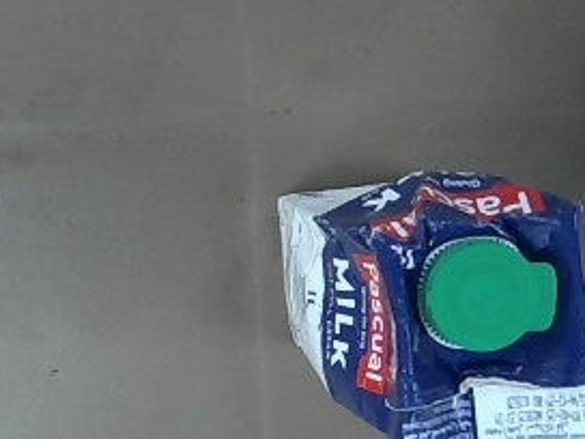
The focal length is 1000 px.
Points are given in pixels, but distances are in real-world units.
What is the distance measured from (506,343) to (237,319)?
0.657 feet

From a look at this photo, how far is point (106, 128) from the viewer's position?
0.450 metres

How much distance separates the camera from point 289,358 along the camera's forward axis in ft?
1.536

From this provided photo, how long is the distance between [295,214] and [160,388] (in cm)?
12.1

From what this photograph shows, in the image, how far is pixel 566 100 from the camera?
18.74 inches

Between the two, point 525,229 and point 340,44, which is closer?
point 525,229

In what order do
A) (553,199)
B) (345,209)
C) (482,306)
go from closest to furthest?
(482,306) < (553,199) < (345,209)

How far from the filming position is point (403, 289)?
28.3 cm

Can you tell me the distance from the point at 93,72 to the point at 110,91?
0.037 ft

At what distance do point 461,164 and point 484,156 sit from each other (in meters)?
0.011

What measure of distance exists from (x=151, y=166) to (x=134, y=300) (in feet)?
0.202

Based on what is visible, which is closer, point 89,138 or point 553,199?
point 553,199

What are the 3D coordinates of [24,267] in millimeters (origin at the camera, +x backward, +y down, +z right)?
(-449, 22, -122)

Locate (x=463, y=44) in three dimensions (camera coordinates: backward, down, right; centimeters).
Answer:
(-46.8, -7.7, 7.5)

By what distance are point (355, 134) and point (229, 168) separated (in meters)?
0.059

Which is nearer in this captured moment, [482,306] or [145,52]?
[482,306]

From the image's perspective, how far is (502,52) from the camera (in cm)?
47.1

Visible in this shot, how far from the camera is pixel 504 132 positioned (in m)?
0.474

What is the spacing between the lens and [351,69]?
18.20 inches

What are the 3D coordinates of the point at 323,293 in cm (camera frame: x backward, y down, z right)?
(-35.9, 2.7, 1.1)

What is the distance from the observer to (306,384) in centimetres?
47.0

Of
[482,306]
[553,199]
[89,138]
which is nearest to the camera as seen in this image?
[482,306]

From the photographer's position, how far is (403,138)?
46.8 centimetres
